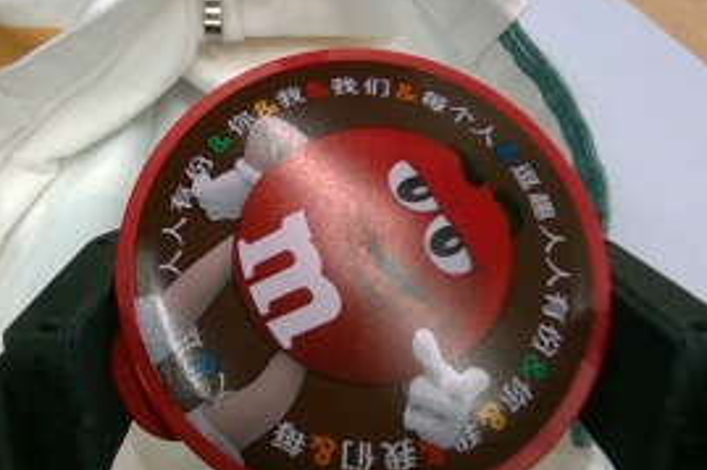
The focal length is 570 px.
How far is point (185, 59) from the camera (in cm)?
25.7
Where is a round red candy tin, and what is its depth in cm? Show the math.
Location: (358, 284)
Endpoints: (116, 286), (608, 286)
Span in pixels = 608 - 116 = 492 px
Actual span ≈ 6.2 cm
Distance = focal length × actual span / span in pixels = 570 × 6.2 / 492 = 7.2 cm
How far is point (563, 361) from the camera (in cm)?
6.9
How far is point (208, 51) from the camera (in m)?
0.263
